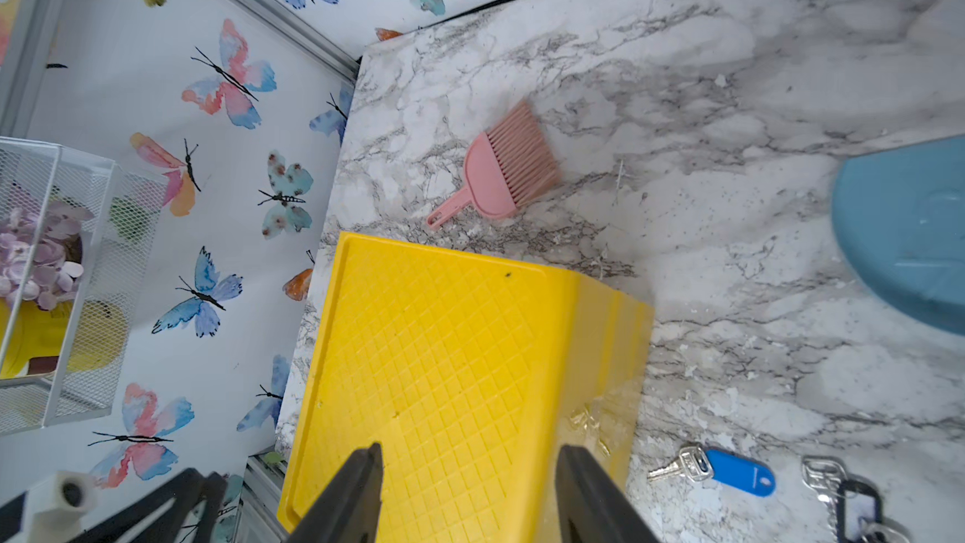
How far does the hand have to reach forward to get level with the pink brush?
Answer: 399 mm
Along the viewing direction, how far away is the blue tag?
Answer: 294 mm
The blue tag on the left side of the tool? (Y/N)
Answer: N
